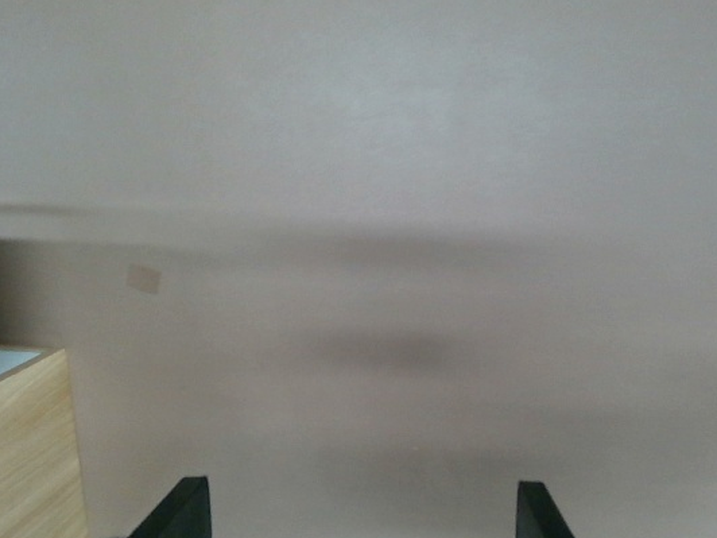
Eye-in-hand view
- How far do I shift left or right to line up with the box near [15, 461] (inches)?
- Should be 12in left.
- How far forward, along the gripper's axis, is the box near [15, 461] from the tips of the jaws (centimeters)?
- 26cm in the pointing direction.
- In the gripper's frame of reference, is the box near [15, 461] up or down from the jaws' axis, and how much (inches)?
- You'd move 4in down.
